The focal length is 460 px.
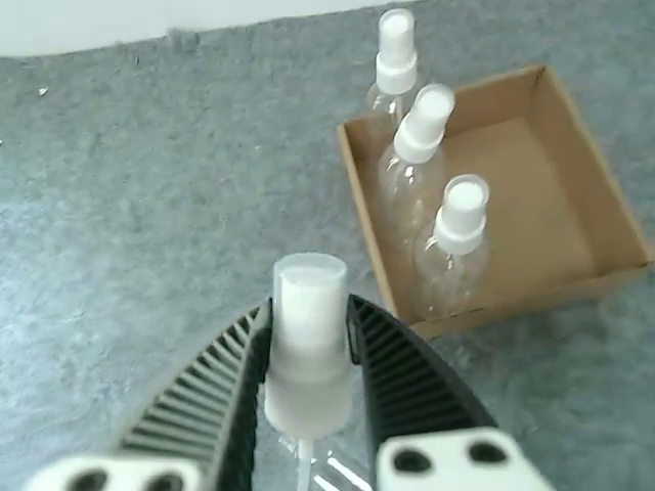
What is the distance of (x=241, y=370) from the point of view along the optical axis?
0.103m

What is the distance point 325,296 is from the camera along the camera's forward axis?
0.410 feet

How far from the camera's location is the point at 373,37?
0.377 metres

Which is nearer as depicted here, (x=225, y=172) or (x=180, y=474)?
(x=180, y=474)

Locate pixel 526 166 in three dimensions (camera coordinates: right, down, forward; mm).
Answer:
(140, -52, 315)

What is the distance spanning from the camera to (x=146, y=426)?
86 millimetres

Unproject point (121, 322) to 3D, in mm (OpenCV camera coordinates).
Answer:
(-133, 53, 313)

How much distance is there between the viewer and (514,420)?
0.258m

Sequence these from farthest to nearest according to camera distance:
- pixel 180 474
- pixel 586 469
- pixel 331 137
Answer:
pixel 331 137, pixel 586 469, pixel 180 474

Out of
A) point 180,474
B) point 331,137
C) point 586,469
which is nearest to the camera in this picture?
point 180,474

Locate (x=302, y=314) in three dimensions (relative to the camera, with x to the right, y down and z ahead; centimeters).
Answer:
(-0.4, 1.9, 12.5)

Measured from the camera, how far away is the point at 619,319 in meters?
0.271

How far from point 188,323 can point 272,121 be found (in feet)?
0.533

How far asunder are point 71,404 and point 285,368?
0.780ft

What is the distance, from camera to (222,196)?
332 mm

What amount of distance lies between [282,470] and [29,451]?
0.161 metres

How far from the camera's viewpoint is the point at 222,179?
335 mm

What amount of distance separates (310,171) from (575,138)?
0.174m

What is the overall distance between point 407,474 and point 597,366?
0.797 ft

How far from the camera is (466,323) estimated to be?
26.6 cm

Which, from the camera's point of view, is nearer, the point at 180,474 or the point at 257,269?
the point at 180,474

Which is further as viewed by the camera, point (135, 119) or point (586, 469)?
point (135, 119)

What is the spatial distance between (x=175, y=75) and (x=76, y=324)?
0.201 m
